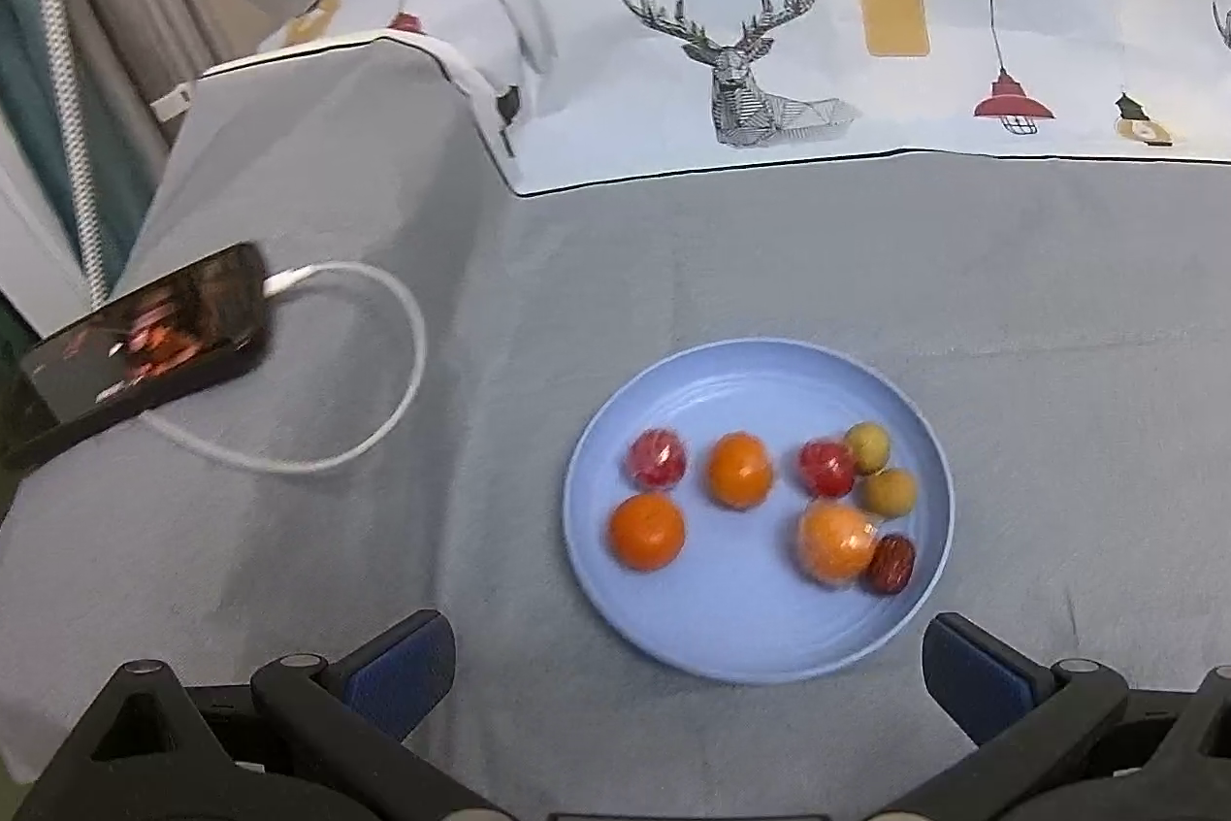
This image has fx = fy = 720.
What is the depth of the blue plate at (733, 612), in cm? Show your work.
Actual size ≈ 20.0 cm
Opposite edges: (564, 510), (953, 510)
Apparent size = 953 - 564 = 389 px
Distance = focal length · actual size / apparent size = 720 · 20.0 / 389 = 37.0 cm
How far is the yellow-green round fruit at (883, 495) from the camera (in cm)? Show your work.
Actual size ≈ 3.0 cm
Opposite edges: (859, 501), (916, 488)
Apparent size = √((916 - 859)² + (501 - 488)²) = 58 px
Distance = focal length · actual size / apparent size = 720 · 3.0 / 58 = 37.2 cm
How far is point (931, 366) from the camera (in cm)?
42.7
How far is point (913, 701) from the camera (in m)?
0.32
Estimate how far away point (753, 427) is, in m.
0.40
